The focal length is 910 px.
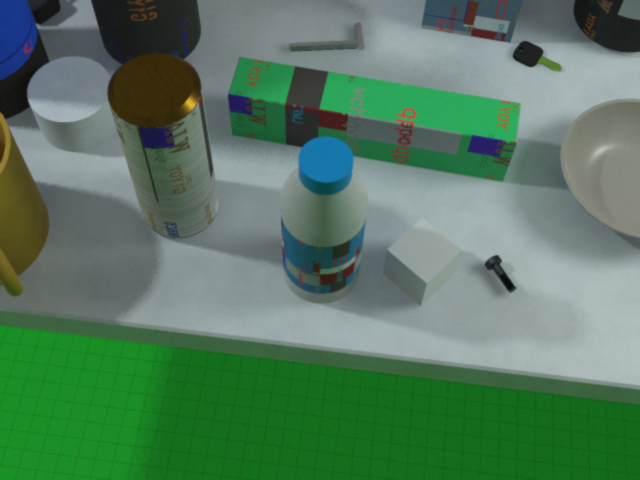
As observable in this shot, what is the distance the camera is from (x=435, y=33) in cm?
70.9

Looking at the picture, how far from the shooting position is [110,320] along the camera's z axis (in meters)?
0.586

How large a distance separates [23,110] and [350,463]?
0.835 meters

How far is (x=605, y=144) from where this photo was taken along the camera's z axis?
0.651 meters

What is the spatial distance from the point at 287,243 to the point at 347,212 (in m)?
0.053

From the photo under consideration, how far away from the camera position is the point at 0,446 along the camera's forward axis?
52.61 inches

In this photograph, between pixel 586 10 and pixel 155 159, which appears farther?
pixel 586 10

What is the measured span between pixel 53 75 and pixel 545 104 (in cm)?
35.8

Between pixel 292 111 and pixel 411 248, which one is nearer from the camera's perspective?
pixel 411 248

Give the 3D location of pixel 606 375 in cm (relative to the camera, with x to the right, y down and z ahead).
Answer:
(18.1, 8.6, 57.4)

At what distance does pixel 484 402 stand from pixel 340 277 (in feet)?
2.888

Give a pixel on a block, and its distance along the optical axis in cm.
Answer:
[421, 261], 57.2 cm

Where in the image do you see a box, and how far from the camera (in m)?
[374,118], 0.608 m

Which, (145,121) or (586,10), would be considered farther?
(586,10)

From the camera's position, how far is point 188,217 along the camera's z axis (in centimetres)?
59.1

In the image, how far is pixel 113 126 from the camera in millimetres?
651

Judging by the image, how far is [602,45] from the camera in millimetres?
697

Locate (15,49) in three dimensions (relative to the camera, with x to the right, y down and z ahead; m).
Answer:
(-0.208, -0.130, 0.620)

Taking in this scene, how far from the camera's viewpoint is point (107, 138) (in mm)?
652
